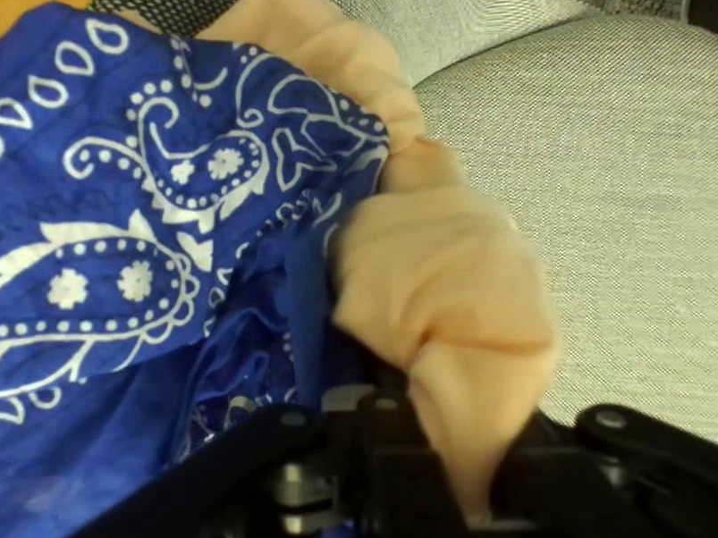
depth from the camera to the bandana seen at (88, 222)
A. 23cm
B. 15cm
B
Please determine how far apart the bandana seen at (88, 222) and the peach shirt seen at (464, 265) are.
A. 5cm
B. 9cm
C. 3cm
B
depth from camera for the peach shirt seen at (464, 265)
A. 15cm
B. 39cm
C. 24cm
A
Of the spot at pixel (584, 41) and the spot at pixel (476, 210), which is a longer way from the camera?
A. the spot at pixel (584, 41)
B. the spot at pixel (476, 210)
A
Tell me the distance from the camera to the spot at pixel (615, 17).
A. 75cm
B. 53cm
B
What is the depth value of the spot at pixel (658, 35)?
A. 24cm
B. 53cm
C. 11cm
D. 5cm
B
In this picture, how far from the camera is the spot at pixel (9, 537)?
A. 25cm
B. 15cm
B
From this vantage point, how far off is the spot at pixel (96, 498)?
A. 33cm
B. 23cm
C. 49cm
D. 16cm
D
